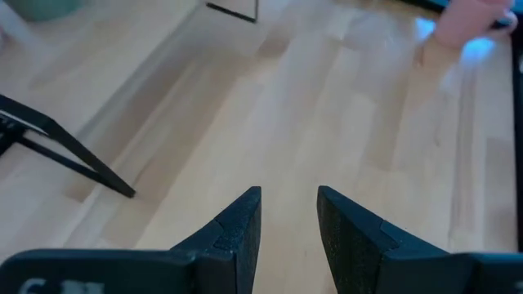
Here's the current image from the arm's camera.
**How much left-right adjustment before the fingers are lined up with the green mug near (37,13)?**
Something like 25 cm left.

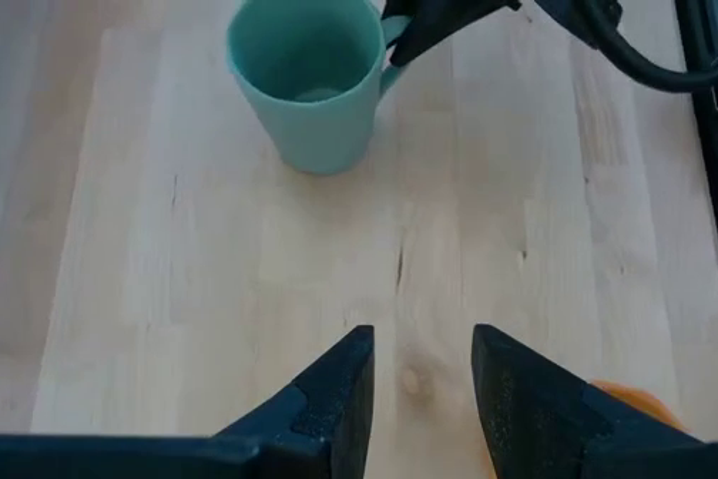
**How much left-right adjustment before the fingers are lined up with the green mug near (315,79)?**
Something like 6 cm left.

